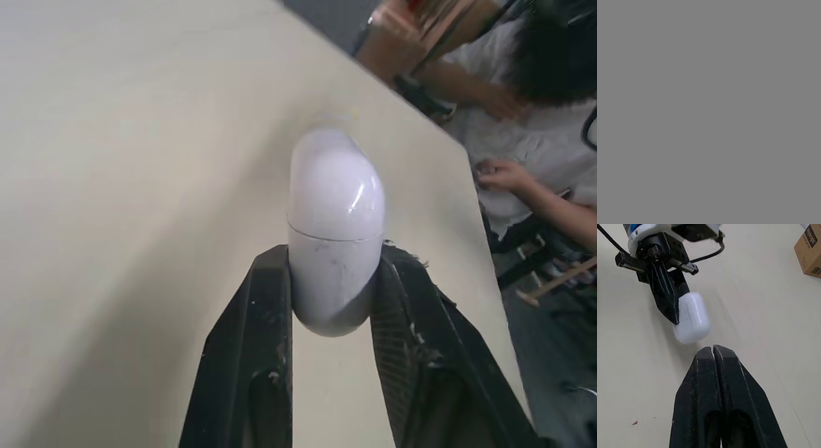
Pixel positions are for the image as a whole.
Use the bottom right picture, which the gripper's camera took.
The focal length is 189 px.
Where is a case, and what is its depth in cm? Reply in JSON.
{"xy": [692, 318], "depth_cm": 19.1}
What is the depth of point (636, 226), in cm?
20.4
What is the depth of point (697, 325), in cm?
18.7
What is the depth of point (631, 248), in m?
0.211
